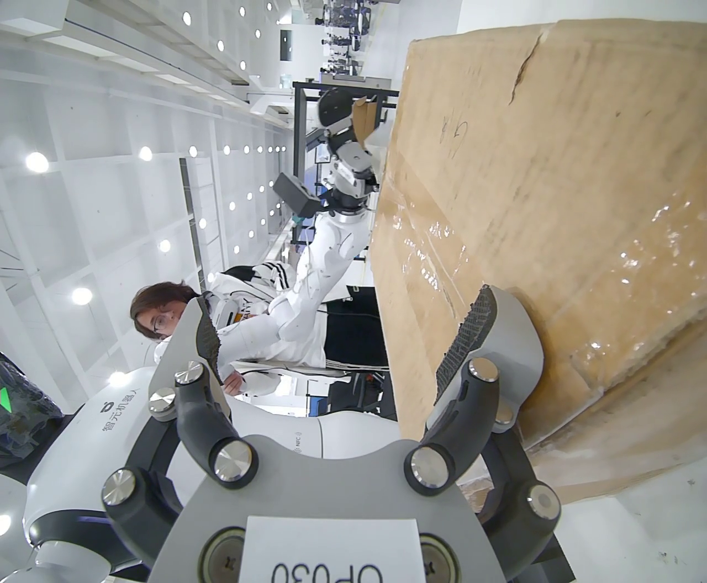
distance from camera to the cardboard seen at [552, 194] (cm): 9
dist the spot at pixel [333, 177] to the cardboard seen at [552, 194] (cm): 37
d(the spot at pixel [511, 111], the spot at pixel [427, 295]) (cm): 11
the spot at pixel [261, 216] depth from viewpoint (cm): 709
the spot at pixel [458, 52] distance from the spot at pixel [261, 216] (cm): 744
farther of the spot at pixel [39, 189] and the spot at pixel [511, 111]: spot at pixel [39, 189]
